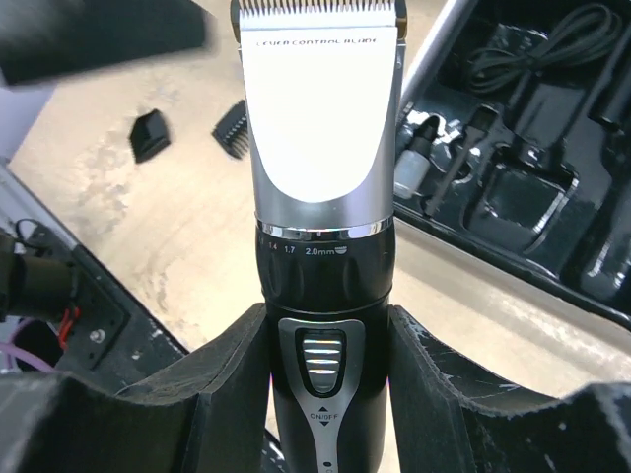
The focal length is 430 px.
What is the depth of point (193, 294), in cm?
41.6
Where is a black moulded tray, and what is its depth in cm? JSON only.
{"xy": [595, 201], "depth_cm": 25.2}
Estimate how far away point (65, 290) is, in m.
0.449
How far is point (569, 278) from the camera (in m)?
0.249
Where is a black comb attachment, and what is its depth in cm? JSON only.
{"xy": [229, 133], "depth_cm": 43.1}
